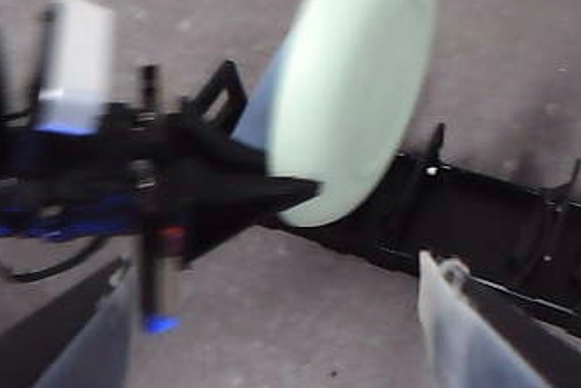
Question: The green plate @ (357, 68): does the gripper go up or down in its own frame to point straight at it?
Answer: Down.

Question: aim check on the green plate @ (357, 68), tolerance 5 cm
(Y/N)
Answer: N.

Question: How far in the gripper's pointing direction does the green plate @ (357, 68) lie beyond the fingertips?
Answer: Approx. 319 mm.

